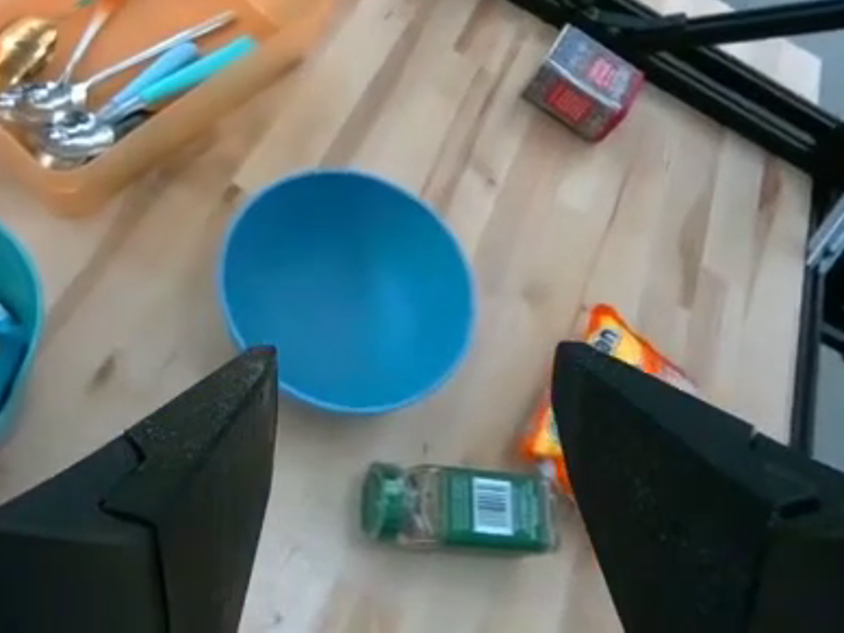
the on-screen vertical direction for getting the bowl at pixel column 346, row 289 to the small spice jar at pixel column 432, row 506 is down
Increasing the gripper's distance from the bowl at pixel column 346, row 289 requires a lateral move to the right.
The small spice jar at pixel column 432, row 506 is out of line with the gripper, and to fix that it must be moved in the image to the left.
